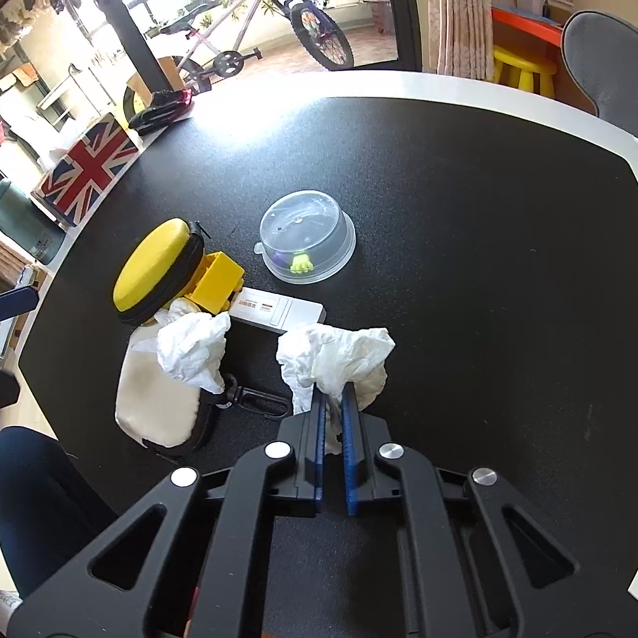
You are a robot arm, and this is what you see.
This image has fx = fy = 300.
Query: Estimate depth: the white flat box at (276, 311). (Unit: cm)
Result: 16.2 cm
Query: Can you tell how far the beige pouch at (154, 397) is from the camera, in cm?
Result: 14.8 cm
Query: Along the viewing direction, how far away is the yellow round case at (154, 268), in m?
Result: 0.146 m
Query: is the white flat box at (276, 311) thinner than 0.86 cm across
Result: no
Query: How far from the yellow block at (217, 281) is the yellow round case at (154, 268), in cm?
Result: 3.8 cm
